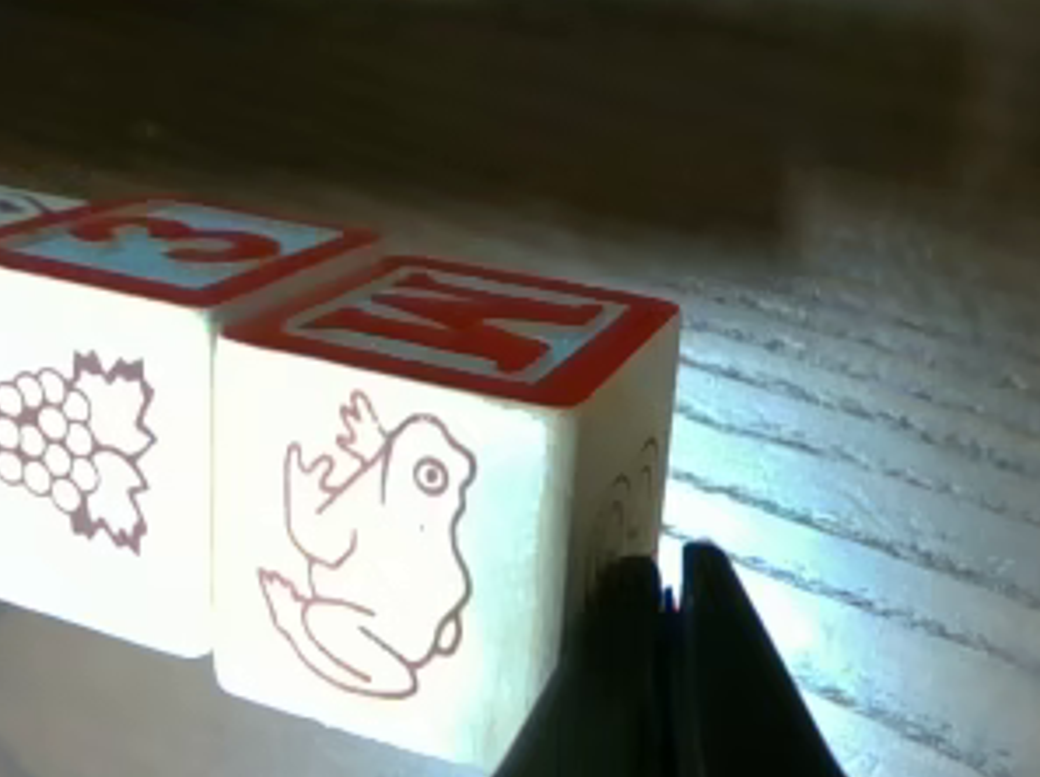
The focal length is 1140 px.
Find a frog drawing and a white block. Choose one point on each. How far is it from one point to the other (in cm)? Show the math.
Frog drawing: pixel (365, 600), depth ~ 8.3 cm
White block: pixel (446, 404), depth ~ 7.9 cm
Offset across the image ~ 1.6 cm
Depth offset = 8.3 - 7.9 = 0.4 cm
Straight-line distance = sqrt(offset across the image**2 + depth offset**2) = sqrt(1.6**2 + 0.4**2) = 1.6 cm
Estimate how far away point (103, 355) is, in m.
0.09
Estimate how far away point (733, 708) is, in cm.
6.8
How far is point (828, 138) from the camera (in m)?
0.14
